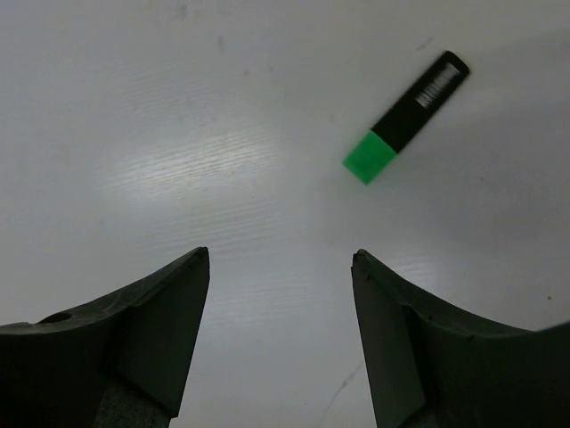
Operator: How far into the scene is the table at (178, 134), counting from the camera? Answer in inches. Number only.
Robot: 11.1
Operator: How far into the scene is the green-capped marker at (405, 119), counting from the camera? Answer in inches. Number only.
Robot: 9.6
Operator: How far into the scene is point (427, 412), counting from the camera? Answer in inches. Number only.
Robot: 2.8
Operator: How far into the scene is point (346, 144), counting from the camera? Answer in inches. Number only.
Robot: 10.5
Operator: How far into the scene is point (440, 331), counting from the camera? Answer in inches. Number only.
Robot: 2.6
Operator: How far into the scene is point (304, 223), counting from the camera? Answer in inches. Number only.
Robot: 11.2
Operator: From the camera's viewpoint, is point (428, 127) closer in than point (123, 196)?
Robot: yep
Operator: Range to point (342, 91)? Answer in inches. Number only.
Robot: 10.1
